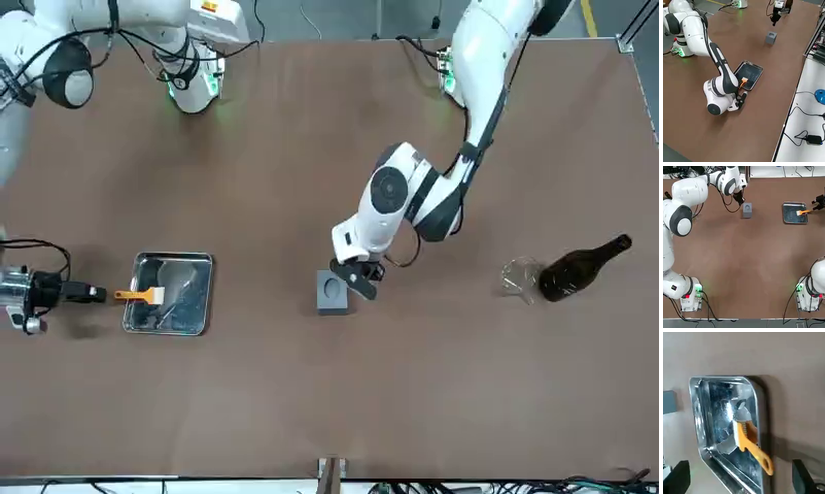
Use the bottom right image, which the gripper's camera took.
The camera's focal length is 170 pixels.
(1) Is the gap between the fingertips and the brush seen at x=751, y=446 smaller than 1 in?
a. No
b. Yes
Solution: a.
